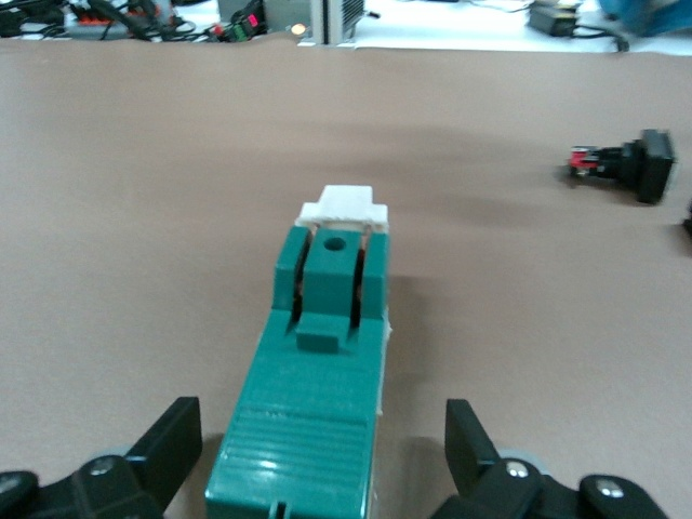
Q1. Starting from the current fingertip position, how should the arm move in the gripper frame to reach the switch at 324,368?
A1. right by 0.2 cm, up by 3.0 cm and back by 2.4 cm

